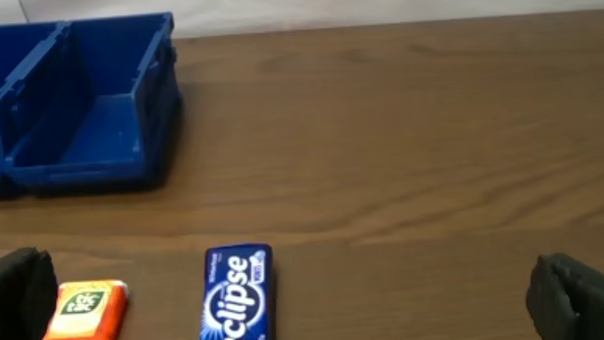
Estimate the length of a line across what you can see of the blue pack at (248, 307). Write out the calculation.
Actual size ≈ 3.6 cm
Endpoints: (204, 308), (274, 307)
Apparent size = √((274 - 204)² + (308 - 307)²) = 70 px
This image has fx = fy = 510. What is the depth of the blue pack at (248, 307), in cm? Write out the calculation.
Depth = focal length × actual size / apparent size = 510 × 3.6 / 70 = 26.2 cm
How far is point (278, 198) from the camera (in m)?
0.366
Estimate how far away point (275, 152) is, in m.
0.414
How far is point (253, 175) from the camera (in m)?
0.390
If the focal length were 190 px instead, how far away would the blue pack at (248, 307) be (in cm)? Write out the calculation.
Depth = focal length × actual size / apparent size = 190 × 3.6 / 70 = 9.8 cm
